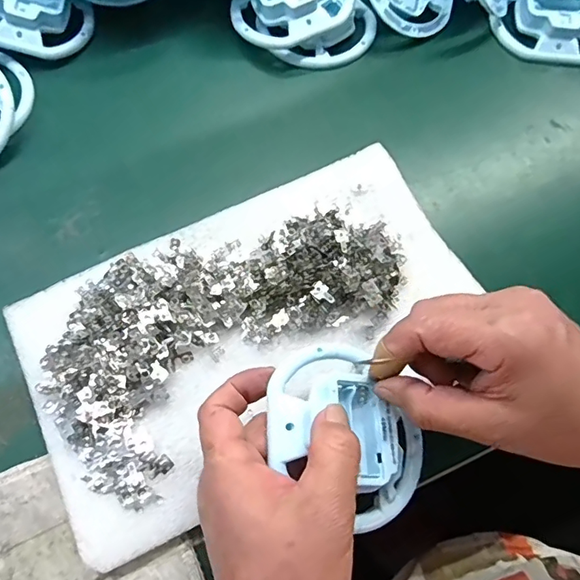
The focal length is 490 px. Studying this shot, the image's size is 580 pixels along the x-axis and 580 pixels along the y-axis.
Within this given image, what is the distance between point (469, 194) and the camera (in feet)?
1.327

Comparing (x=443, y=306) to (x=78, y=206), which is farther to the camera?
(x=78, y=206)

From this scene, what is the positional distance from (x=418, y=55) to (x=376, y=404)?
0.334m

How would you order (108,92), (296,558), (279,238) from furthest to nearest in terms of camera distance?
(108,92)
(279,238)
(296,558)

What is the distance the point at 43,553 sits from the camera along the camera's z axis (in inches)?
10.41

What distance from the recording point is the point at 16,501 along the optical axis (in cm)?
27.5

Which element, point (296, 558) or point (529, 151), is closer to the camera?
point (296, 558)

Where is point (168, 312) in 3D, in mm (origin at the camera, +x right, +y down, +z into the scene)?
(-80, 16, 313)

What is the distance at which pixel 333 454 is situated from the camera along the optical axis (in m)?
0.223

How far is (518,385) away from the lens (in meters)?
0.232

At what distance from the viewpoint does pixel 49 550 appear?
0.265m

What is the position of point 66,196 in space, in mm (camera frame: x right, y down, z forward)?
(-174, -71, 372)

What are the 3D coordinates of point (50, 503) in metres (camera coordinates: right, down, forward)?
(-0.146, 0.130, 0.276)

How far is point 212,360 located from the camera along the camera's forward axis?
0.317 meters

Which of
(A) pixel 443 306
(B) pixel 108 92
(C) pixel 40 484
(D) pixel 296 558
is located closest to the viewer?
(D) pixel 296 558

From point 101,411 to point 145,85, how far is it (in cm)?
29.2

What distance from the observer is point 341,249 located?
1.121ft

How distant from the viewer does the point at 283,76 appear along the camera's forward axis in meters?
0.442

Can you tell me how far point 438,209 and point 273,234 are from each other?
131 mm

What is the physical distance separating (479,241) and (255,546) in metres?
0.277

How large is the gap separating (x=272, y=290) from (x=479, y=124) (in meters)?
0.240

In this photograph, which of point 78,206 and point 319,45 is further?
point 319,45

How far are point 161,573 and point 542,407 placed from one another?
0.222m
